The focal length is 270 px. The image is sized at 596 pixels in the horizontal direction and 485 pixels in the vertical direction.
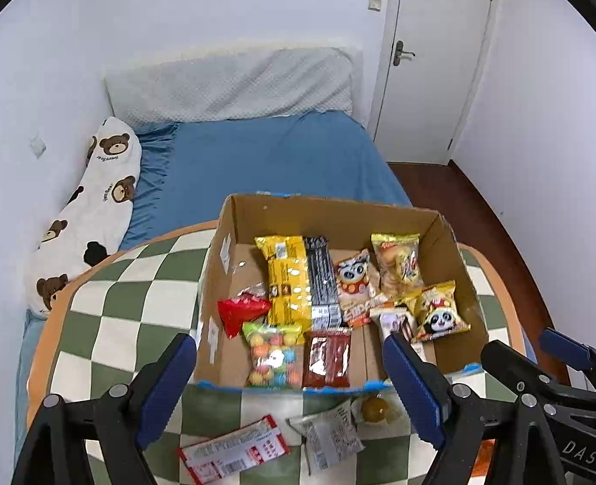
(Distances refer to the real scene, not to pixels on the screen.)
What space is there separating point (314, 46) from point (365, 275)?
155.2cm

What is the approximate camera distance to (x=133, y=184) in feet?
3.476

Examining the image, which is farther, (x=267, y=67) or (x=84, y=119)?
(x=267, y=67)

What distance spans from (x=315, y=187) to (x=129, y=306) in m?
0.920

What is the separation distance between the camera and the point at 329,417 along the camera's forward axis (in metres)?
0.301

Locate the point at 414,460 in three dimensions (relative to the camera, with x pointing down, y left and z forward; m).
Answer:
(0.315, -0.178, 0.264)

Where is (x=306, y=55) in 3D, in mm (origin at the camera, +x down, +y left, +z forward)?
(-1121, -64, 1313)

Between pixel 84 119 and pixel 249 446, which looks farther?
pixel 84 119

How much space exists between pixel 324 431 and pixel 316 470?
0.193ft

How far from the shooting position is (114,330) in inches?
12.71

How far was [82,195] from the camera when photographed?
895 millimetres

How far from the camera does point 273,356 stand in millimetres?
317

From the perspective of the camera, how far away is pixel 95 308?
337mm

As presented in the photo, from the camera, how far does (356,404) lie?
313 mm

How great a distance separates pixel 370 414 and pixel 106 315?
42.5 cm

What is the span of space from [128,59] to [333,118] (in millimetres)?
1356

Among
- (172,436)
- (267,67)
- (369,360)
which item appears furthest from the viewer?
(267,67)

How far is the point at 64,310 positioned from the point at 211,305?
304 mm

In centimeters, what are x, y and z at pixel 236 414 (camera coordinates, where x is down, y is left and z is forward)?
(22.2, 7.9, 28.7)

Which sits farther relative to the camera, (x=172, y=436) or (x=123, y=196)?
(x=123, y=196)

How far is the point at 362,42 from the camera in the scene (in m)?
1.316

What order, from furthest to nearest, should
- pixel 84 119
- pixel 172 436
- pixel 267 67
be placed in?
pixel 267 67 → pixel 84 119 → pixel 172 436

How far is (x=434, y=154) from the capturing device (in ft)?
7.157
